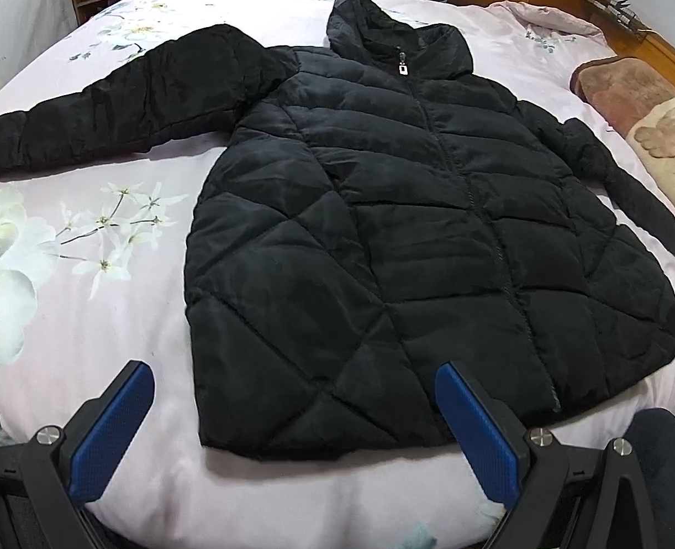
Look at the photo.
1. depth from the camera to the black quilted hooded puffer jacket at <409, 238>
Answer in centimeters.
~25.1 cm
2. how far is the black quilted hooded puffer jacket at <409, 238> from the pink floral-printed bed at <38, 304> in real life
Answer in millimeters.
~293 mm
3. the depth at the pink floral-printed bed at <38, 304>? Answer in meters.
~0.185 m
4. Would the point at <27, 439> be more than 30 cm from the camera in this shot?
No
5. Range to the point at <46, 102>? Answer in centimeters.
~24.9 cm
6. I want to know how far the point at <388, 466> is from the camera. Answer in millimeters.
~195 mm
